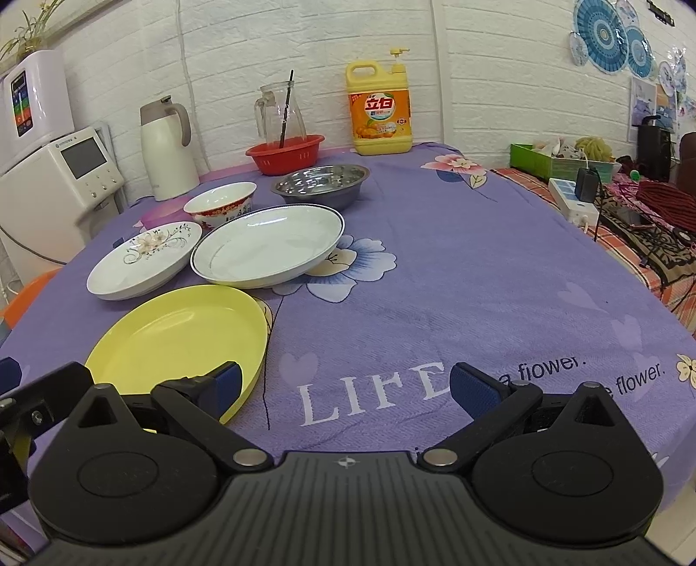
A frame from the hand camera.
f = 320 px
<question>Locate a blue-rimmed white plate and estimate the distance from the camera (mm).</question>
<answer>(270, 246), 372 mm</answer>
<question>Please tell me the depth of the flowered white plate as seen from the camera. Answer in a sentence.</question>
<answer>From the viewpoint of this photo, the flowered white plate is 399 mm away.</answer>
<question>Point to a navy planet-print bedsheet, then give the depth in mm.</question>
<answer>No navy planet-print bedsheet in view, so I can't say.</answer>
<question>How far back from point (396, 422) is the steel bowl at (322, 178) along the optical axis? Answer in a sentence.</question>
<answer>Along the optical axis, the steel bowl at (322, 178) lies beyond point (396, 422) by 303 mm.</answer>
